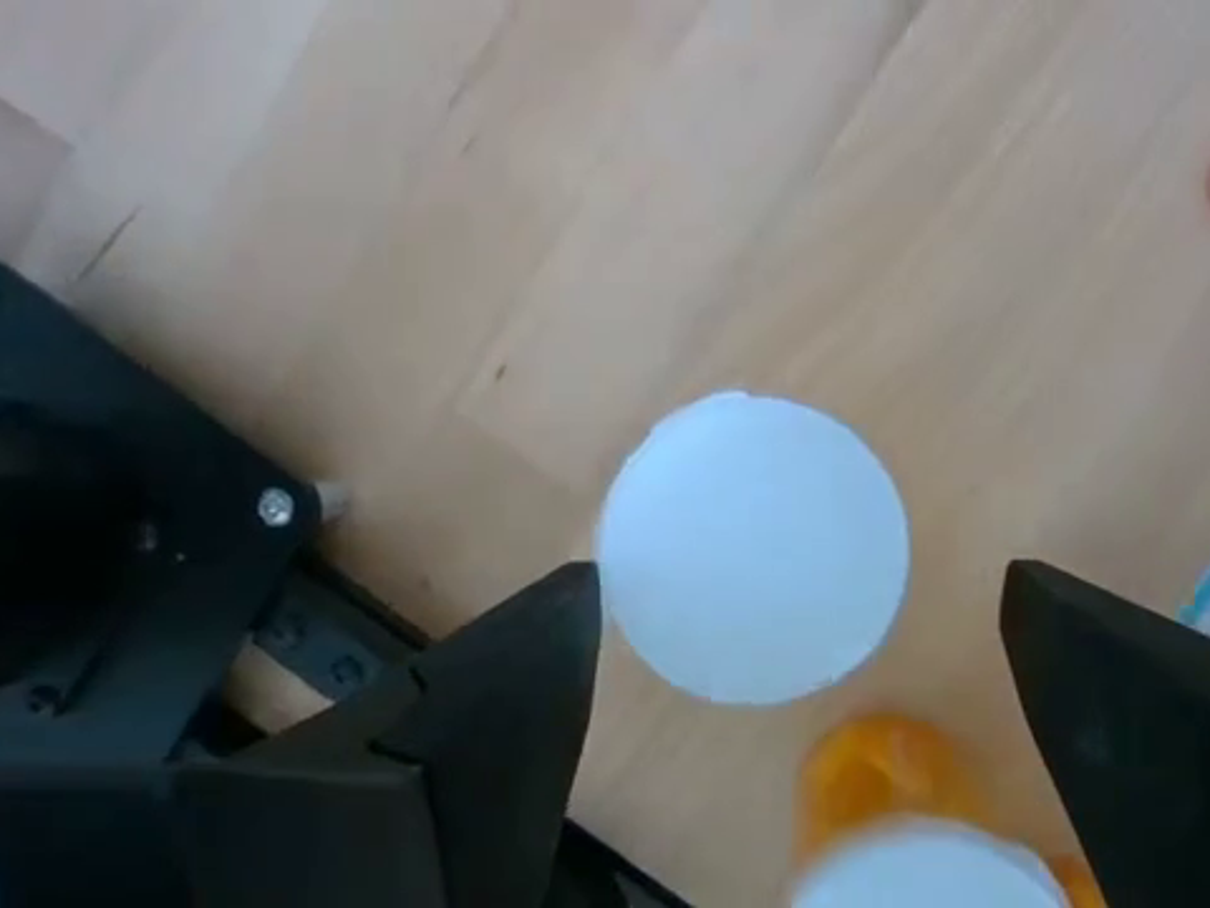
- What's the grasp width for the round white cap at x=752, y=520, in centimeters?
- It's about 4.5 cm across.
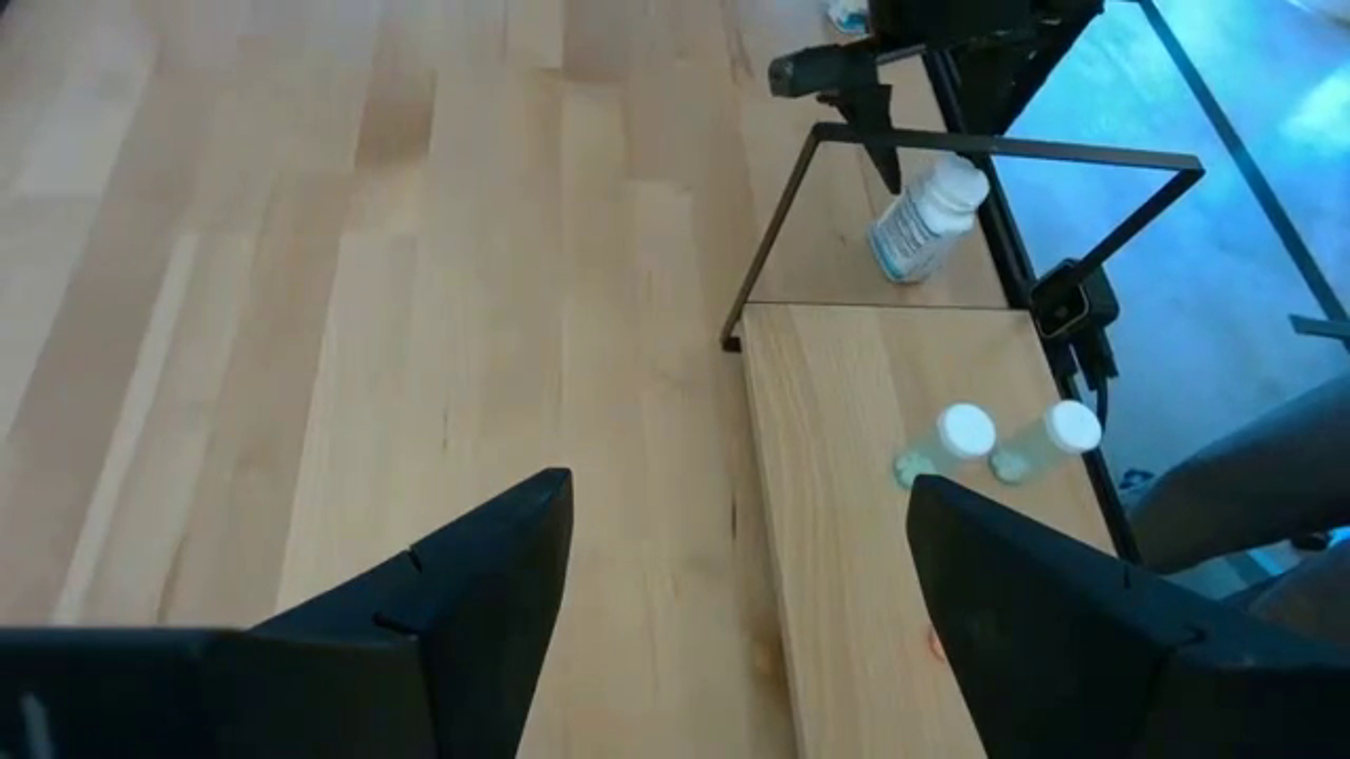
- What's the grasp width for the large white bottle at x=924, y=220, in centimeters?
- It's about 4.8 cm across.
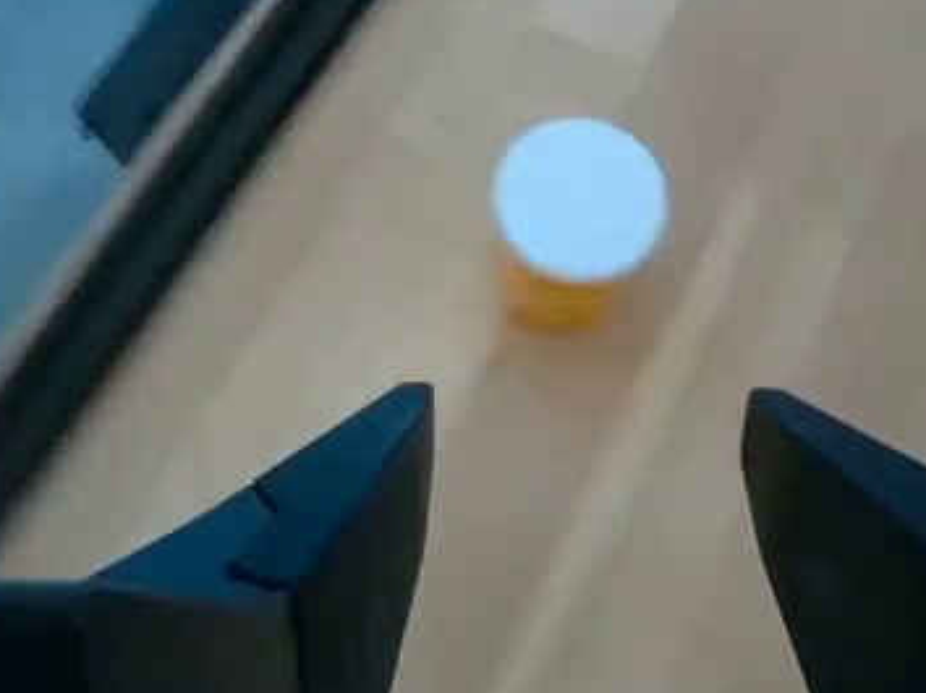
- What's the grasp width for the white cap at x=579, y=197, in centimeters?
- It's about 4.5 cm across.
